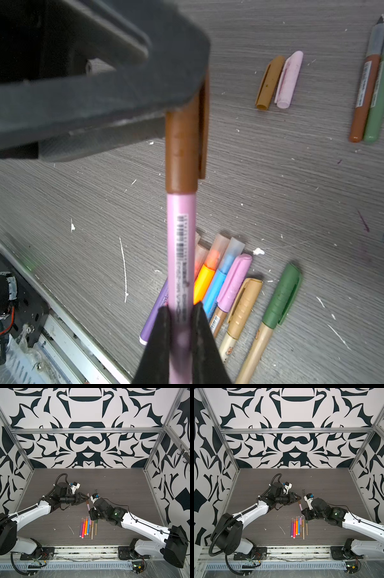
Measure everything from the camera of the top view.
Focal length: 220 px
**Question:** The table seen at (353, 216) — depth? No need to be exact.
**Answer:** 20cm

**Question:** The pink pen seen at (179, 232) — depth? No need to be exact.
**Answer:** 8cm

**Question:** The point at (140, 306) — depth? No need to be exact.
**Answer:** 27cm

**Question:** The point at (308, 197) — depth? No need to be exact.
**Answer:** 22cm

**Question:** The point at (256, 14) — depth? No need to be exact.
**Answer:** 28cm

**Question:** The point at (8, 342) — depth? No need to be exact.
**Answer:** 33cm

